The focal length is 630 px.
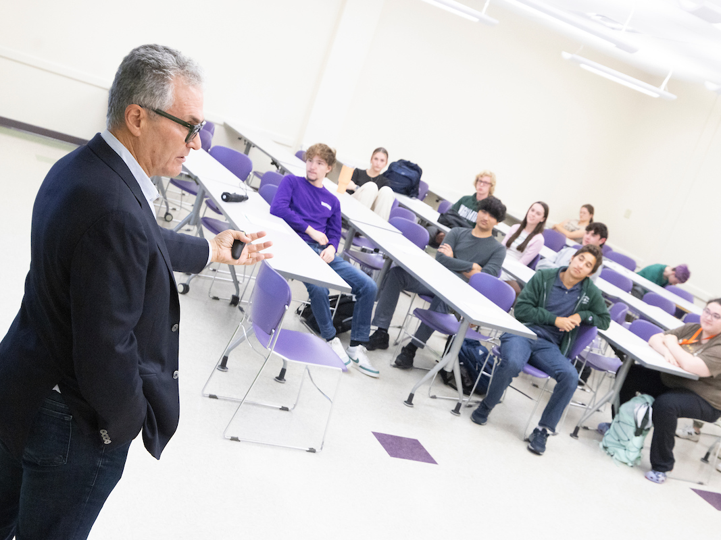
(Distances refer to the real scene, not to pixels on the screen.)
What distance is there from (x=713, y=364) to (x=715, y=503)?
0.86m

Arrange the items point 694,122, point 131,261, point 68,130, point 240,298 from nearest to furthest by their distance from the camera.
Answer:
point 131,261 → point 240,298 → point 68,130 → point 694,122

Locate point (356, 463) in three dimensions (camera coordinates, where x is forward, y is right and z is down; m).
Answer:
(2.95, -0.02, 0.90)

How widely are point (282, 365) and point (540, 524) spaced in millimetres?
1613

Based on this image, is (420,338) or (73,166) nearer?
(73,166)

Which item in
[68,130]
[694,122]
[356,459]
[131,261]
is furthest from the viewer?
[694,122]

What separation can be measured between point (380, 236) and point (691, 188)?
633cm

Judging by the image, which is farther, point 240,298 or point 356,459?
point 240,298

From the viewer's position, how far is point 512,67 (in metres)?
9.09

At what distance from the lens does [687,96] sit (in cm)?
933

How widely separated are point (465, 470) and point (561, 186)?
7686 millimetres

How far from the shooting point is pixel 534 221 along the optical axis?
5862 millimetres

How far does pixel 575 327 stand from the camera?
4.08 m

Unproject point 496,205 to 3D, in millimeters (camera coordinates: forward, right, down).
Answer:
(4676, 1001, -476)

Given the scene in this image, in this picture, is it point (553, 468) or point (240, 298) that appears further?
point (240, 298)

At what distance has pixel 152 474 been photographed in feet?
7.70

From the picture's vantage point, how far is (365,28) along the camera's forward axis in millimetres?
7947

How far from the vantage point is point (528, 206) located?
32.7 ft

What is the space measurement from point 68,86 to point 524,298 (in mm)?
5759

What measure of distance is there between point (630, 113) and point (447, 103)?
325cm

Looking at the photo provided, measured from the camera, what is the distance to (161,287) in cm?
114

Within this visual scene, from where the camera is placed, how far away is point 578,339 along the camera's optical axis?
4.16m

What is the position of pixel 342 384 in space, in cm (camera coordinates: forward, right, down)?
(378, -11, 68)
